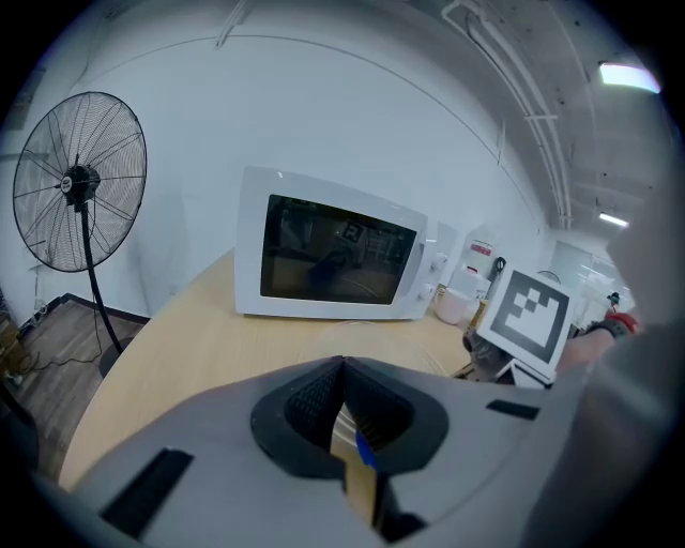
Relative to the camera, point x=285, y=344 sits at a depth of 0.244 m.
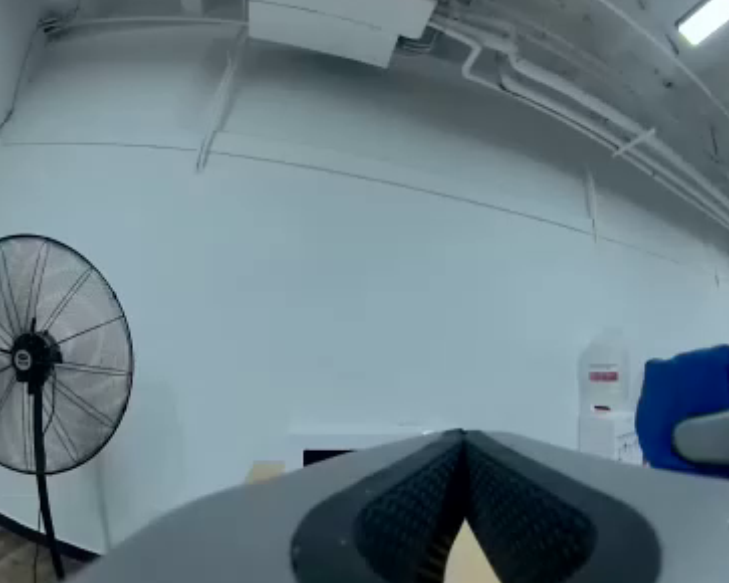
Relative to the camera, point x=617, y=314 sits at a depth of 1.727 m.
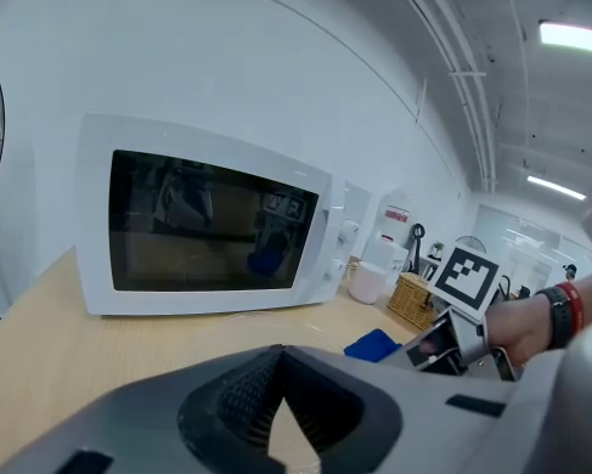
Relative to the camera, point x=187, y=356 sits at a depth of 0.171 m.
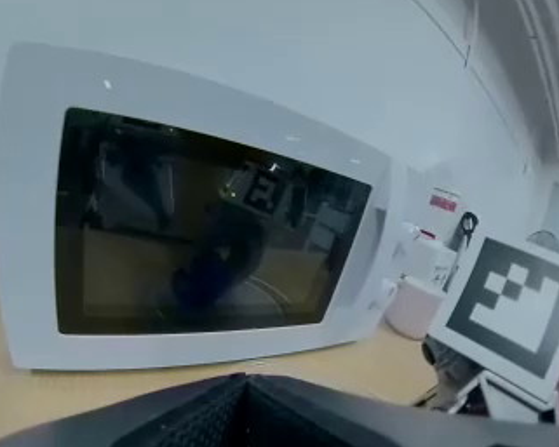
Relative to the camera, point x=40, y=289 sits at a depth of 0.137 m.
